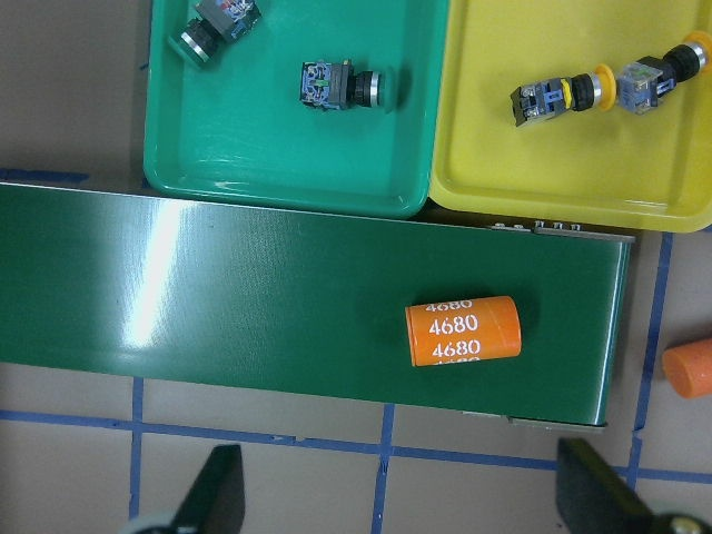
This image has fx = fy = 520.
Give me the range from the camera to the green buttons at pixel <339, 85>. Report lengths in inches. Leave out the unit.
17
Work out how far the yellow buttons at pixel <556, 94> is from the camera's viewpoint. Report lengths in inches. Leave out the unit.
17
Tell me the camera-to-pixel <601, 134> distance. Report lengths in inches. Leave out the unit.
18
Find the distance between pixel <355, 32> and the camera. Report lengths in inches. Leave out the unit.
18
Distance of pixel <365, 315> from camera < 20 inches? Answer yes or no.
Yes
